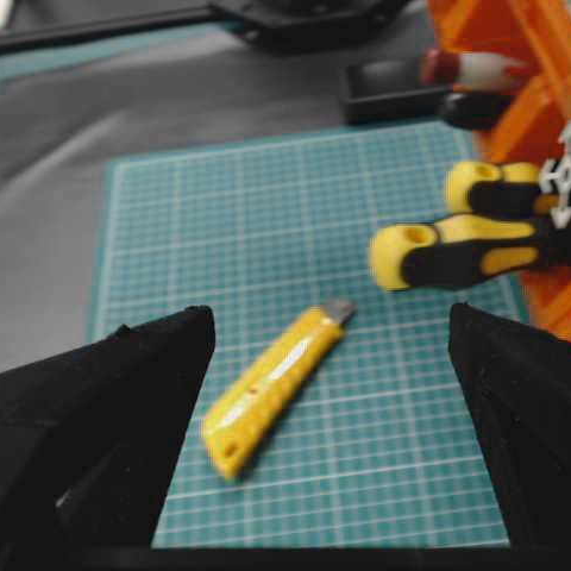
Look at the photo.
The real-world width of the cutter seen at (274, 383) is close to 34mm.
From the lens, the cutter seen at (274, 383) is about 459mm away.
